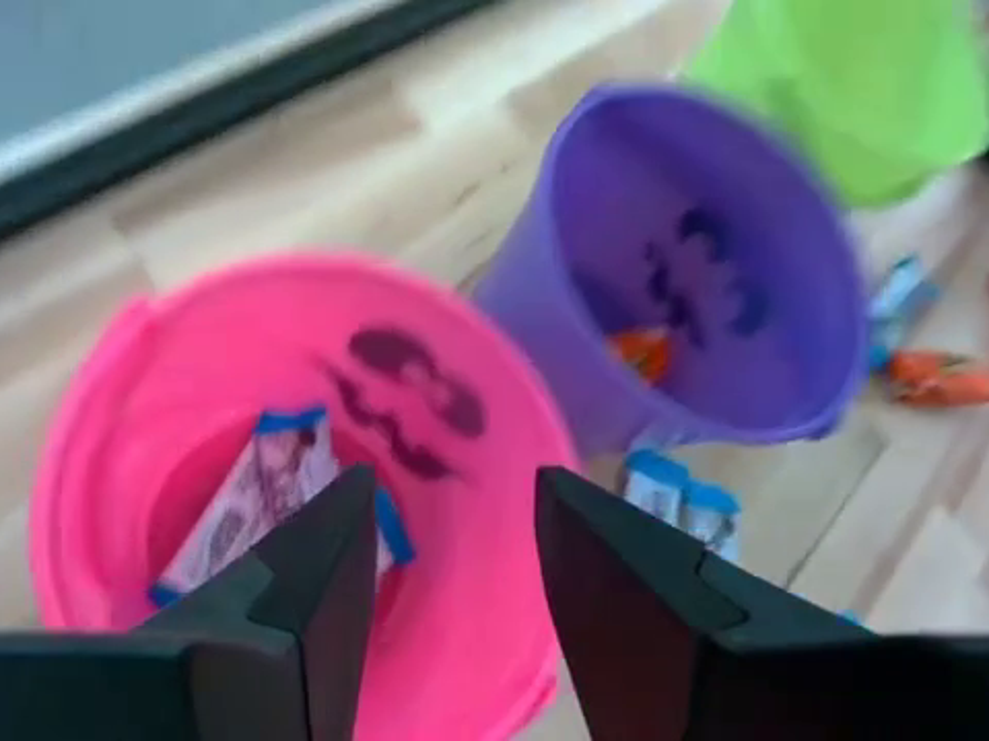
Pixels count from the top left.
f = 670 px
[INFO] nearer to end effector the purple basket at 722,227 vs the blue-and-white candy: blue-and-white candy
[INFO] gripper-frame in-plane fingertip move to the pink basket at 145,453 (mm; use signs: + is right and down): -97, 48
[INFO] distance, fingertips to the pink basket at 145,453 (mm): 153
